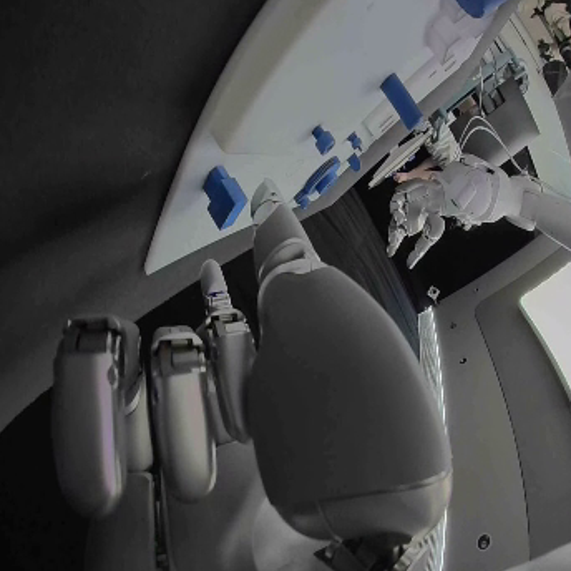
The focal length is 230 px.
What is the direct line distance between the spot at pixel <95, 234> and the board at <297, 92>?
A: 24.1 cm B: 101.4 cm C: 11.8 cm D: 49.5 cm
C: 11.8 cm
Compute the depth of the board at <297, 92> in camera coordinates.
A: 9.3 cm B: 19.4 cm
A: 9.3 cm
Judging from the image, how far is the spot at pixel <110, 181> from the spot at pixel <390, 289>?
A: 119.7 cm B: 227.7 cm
B: 227.7 cm
